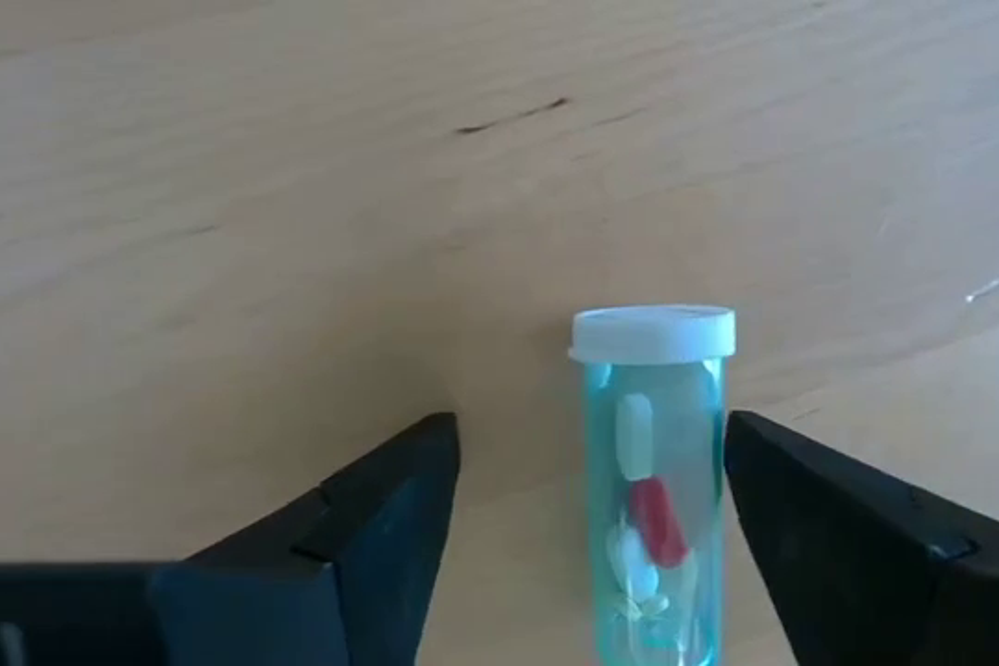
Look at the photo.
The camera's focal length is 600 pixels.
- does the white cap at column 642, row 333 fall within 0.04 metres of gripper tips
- Yes.
